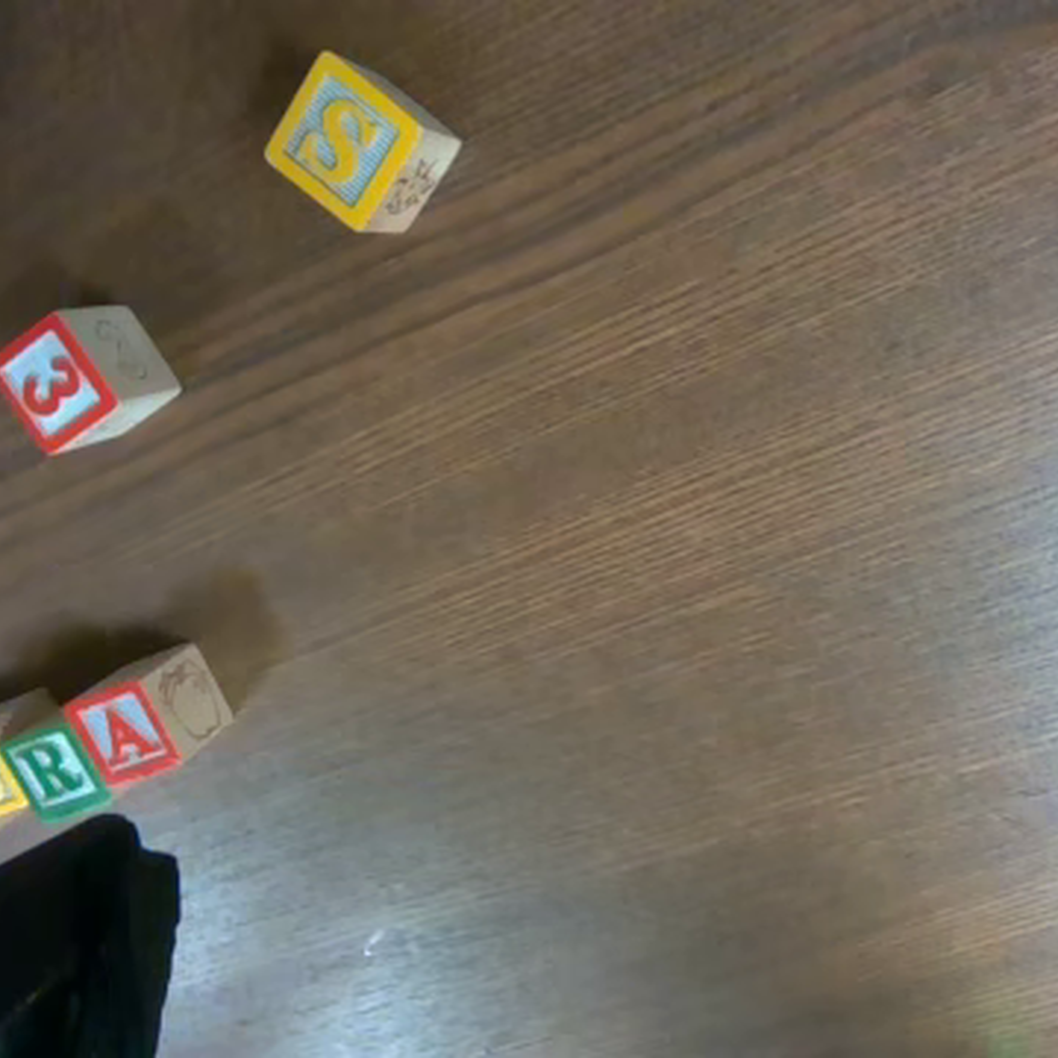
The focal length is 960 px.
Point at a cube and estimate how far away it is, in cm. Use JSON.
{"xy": [83, 377], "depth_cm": 25.8}
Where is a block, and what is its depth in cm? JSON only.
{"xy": [360, 148], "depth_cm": 22.9}
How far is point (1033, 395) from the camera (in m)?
0.250
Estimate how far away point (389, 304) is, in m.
0.269
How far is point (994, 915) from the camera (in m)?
0.294
